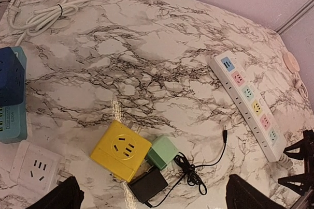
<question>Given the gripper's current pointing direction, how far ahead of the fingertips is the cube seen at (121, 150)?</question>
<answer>10 cm</answer>
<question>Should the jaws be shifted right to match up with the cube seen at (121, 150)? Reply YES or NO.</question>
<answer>NO</answer>
